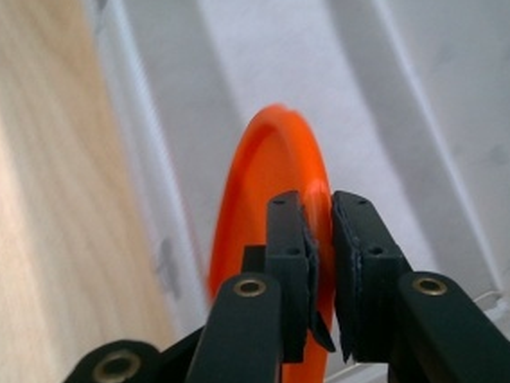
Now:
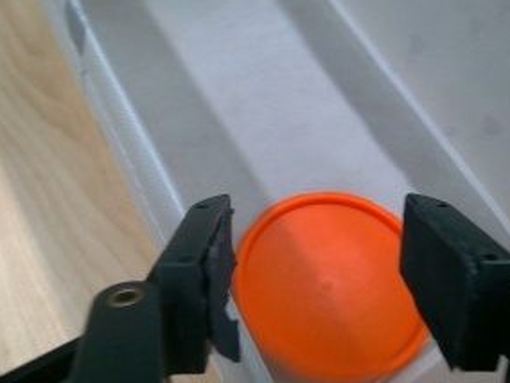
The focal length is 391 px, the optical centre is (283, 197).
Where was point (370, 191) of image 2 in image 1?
[364, 193]
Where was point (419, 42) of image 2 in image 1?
[449, 52]
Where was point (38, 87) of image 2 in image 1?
[45, 8]
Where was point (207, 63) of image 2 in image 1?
[228, 23]
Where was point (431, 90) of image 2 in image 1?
[448, 104]
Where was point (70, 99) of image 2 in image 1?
[77, 30]
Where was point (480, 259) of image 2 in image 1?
on the gripper
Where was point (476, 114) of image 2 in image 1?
[487, 140]
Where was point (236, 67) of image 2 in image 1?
[257, 34]
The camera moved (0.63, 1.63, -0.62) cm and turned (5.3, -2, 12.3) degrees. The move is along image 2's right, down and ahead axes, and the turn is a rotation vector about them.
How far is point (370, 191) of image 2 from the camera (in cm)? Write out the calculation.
Match in image 1: (364, 193)
Lens distortion: small
With the camera's turn undone = (364, 193) rotated by (-5.3, 2, -12.3) degrees = (380, 210)
Shift in y = 210 - 191 = 19 px
Pixels from centre = 210 - 197 = 13 px
Depth = (focal length * move down - pixels from centre * move ahead) / shift = (391 * 1.63 - 13 * (-0.62)) / 19 = (637.33 - (-8.06)) / 19 = 645.39 / 19 = 34.0 cm
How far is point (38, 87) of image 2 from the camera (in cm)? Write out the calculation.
Match in image 1: (45, 8)
Lens distortion: small
With the camera's turn undone = (45, 8) rotated by (-5.3, 2, -12.3) degrees = (42, 104)
Shift in y = 104 - 87 = 17 px
Pixels from centre = 104 - 197 = -93 px
Depth = (focal length * move down - pixels from centre * move ahead) / shift = (391 * 1.63 - (-93) * (-0.62)) / 17 = (637.33 - 57.66) / 17 = 579.67 / 17 = 34.1 cm
